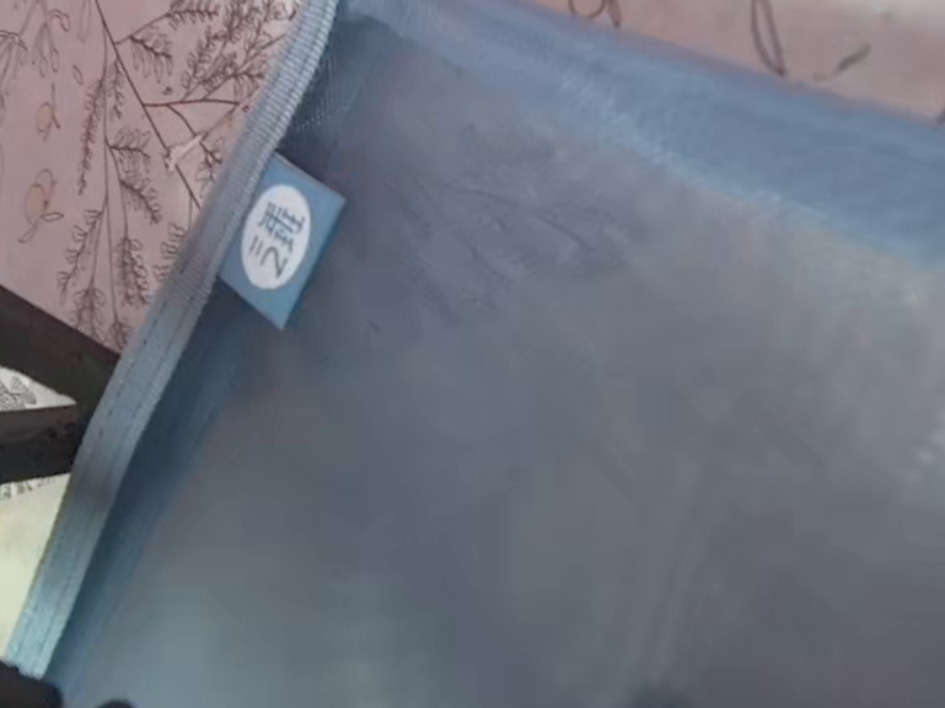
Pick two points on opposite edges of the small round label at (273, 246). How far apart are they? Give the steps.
True size ≈ 1.7 cm
Edges: (268, 291), (281, 185)
Size in the image = √((281 − 268)² + (291 − 185)²) = 107 px
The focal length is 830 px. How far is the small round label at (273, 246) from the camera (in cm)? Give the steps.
Depth = focal length × true size / size in the image = 830 × 1.7 / 107 = 13.2 cm
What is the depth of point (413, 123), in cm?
13.1
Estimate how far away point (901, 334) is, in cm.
8.8
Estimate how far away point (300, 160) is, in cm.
14.4
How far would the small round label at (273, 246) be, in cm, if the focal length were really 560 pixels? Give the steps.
Depth = focal length × true size / size in the image = 560 × 1.7 / 107 = 8.9 cm
